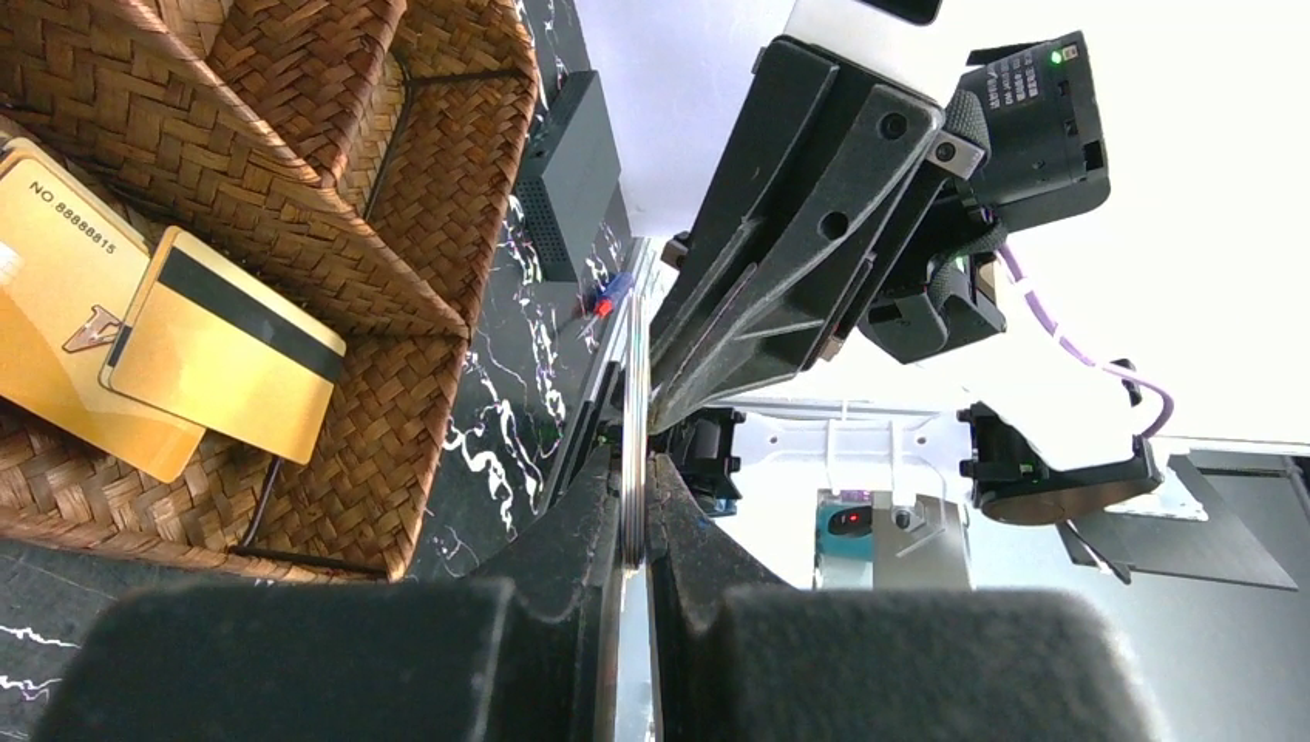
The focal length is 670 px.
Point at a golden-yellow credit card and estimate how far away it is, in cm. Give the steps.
Position in the image: (224, 356)
Endpoints: (201, 423), (262, 284)
Size in pixels = √((262 - 201)² + (423 - 284)²) = 152 px
Actual size ≈ 5.2 cm
Depth = focal length × actual size / size in pixels = 670 × 5.2 / 152 = 22.9 cm
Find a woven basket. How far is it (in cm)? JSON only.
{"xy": [302, 127], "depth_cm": 21.4}
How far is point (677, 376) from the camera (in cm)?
20.4
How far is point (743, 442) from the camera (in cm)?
61.3
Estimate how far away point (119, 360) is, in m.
0.19
